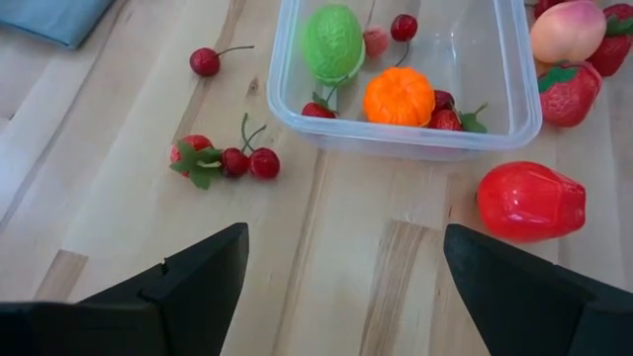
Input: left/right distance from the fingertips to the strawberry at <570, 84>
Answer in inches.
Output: About 7.1 in to the right, I think.
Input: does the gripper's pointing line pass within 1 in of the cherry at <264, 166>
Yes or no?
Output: No.
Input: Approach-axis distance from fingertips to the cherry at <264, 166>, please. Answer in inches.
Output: Close to 4.9 in.
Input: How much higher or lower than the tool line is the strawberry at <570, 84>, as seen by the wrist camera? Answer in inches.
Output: I'd say 1.7 in up.
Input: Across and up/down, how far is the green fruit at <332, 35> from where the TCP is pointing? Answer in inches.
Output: Roughly 0.0 in to the left and 3.0 in up.
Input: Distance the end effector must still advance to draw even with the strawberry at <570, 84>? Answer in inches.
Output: It's 6.2 in.
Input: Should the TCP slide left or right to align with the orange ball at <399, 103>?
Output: Right.
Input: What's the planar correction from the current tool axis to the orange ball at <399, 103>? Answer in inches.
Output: The in-plane displacement from the gripper axis to the orange ball at <399, 103> amounts to 1.8 in to the right and 1.2 in up.
